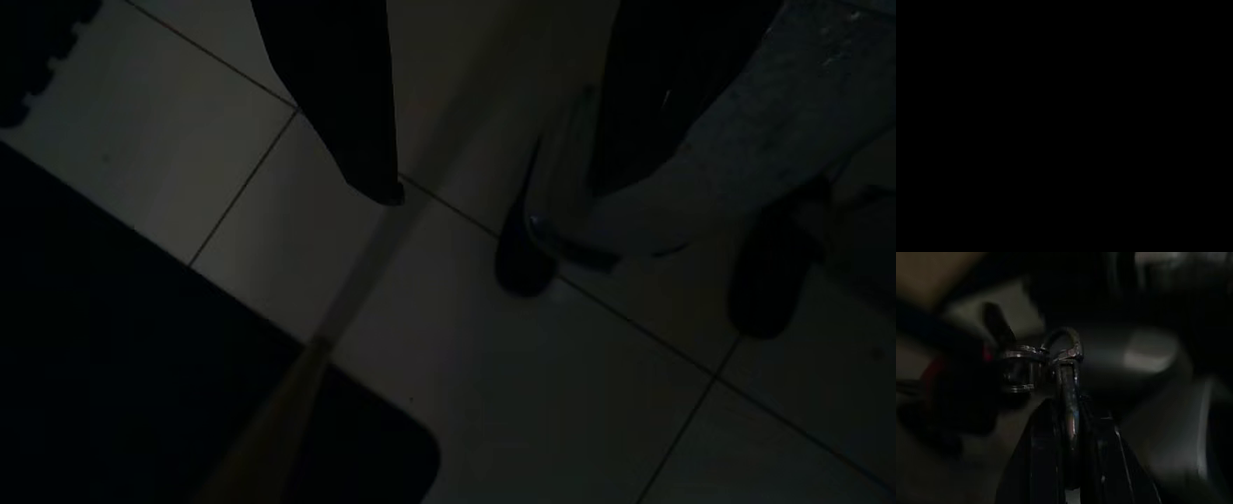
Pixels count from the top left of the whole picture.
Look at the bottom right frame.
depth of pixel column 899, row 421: 79.2 centimeters
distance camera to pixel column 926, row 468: 81.4 centimeters
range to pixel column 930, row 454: 82.5 centimeters
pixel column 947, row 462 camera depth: 84.4 centimeters
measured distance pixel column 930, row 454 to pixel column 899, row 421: 10.9 centimeters
